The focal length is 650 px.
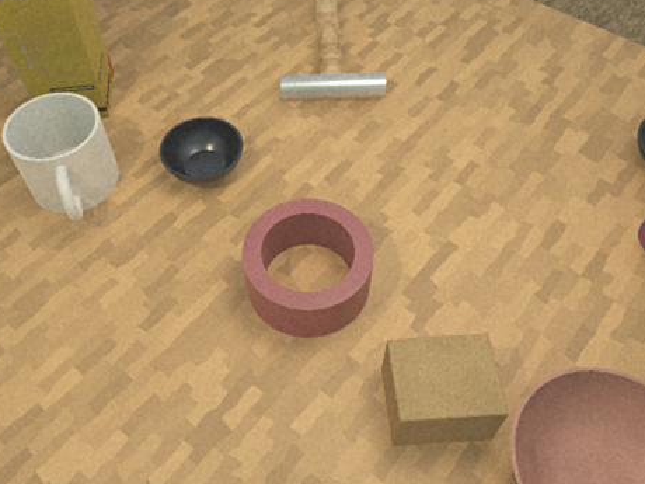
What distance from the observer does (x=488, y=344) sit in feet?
1.553

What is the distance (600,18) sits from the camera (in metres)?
2.245

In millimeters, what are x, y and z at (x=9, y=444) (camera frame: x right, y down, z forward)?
(-234, 149, 482)

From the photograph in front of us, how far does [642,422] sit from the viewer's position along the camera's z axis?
1.577ft

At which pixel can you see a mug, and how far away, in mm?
[58,135], 622 mm

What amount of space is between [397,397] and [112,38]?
1.788 ft

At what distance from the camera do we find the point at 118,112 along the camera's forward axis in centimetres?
67.4

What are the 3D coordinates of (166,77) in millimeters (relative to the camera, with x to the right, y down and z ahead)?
(-176, -185, 706)

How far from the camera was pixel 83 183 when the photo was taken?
1.889 feet

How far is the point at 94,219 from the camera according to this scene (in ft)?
1.956

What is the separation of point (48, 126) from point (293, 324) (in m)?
0.314

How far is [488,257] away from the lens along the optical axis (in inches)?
22.80

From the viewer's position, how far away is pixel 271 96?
27.20 inches
